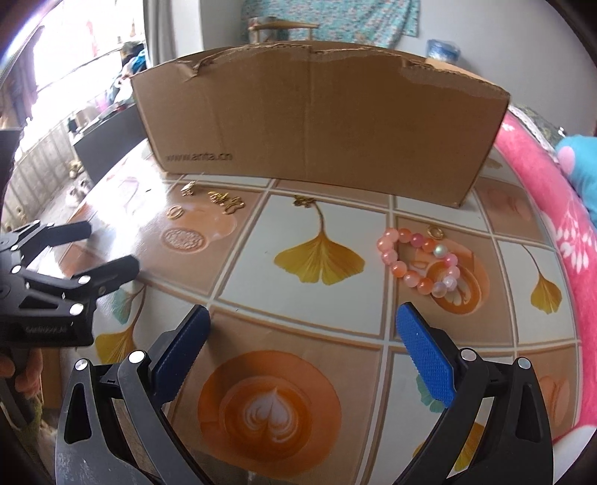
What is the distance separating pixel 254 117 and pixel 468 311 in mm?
182

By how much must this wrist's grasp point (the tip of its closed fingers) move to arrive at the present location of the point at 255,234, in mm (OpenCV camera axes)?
(-32, -46, 14)

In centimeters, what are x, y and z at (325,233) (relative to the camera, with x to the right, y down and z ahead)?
(1.3, -1.0, 14.3)

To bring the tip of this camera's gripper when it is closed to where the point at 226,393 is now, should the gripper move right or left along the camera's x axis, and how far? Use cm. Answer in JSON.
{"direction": "left", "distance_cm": 3.6}

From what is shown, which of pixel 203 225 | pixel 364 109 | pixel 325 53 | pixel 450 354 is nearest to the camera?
pixel 450 354

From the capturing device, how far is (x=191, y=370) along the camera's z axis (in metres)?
0.090

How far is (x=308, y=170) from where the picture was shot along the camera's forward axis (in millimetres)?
168

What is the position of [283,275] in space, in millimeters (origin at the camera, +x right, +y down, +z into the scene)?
(-12, 14, 124)

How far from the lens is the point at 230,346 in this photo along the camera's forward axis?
0.326 feet

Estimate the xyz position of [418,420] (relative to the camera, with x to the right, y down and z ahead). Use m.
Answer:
(0.050, 0.075, 0.073)

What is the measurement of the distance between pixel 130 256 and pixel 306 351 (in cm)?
12.0

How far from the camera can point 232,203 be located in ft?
0.538

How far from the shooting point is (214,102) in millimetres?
131

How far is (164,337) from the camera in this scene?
0.075 meters

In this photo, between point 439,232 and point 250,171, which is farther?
point 250,171

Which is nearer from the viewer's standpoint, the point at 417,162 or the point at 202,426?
the point at 202,426

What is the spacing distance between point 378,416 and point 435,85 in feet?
0.569

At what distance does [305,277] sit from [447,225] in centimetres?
11.0

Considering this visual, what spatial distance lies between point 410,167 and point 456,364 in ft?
0.430

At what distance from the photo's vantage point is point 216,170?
0.183m

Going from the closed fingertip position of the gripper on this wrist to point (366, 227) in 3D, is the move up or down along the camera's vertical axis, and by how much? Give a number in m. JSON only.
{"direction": "up", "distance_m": 0.051}

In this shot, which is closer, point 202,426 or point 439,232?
point 202,426

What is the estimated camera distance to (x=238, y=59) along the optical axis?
104mm

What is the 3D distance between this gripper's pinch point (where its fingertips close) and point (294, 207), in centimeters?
7.2

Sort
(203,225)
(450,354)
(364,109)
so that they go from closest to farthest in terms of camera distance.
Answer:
(450,354) → (364,109) → (203,225)

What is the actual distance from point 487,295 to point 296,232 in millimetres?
129

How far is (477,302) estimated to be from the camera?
10.8 cm
